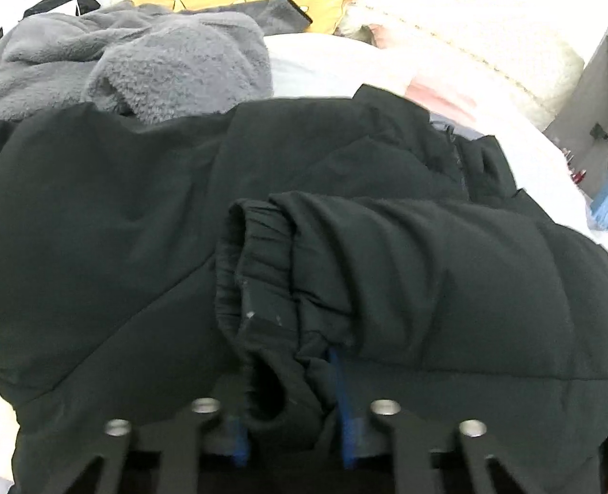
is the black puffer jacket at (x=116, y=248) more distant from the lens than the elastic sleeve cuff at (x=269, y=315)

Yes.

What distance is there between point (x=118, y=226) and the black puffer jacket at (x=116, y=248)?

1.5 centimeters.

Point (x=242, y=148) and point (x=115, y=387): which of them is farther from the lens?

Point (x=242, y=148).

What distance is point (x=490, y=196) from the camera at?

24.7 centimeters.

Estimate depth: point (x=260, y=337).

10.2 centimeters.

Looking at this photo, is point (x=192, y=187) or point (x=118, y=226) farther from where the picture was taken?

Point (x=192, y=187).

